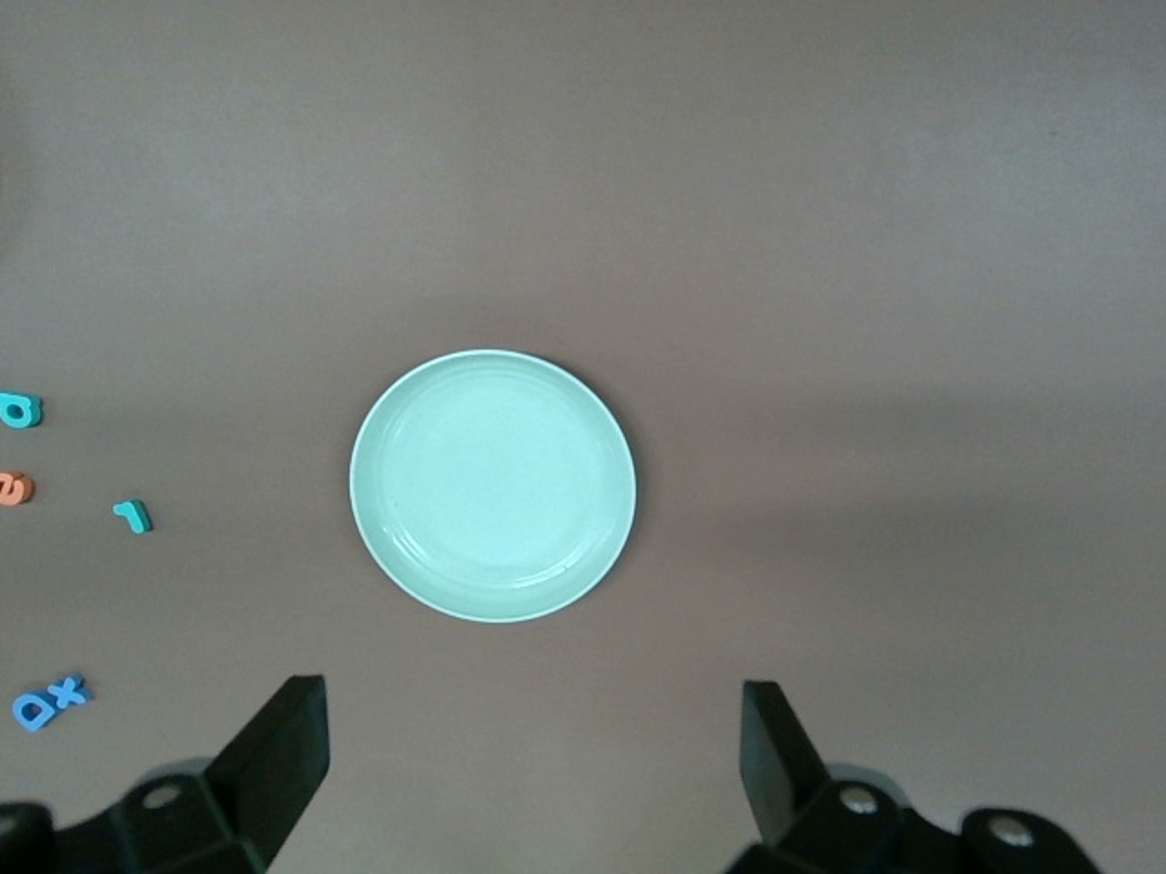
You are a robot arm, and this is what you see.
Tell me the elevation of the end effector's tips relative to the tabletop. The tips are 344 millimetres up.
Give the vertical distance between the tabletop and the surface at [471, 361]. It's 16 millimetres up.
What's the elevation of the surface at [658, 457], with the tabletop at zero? It's 0 millimetres up.
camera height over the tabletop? It's 489 millimetres up.
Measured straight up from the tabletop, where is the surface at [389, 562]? It's 19 millimetres up.
